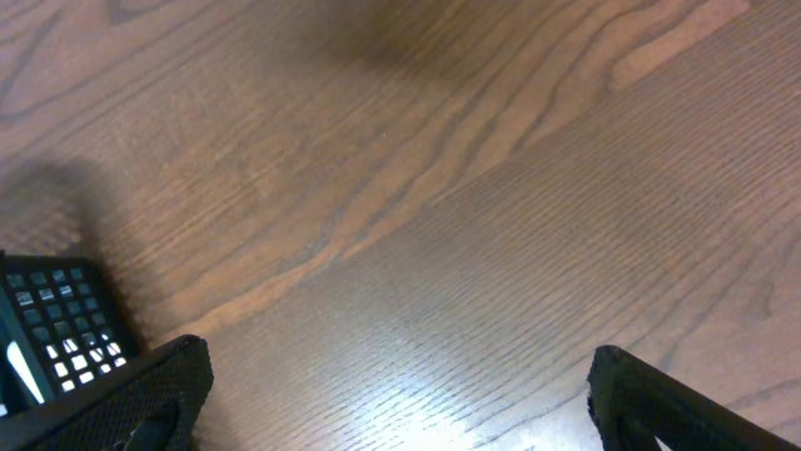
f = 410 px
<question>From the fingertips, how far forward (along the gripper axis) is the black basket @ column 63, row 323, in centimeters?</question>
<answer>13.5</answer>
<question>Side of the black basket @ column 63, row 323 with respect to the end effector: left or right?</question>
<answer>left</answer>
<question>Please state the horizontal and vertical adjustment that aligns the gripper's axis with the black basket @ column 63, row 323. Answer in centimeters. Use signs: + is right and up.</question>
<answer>(-21.6, -9.5)</answer>
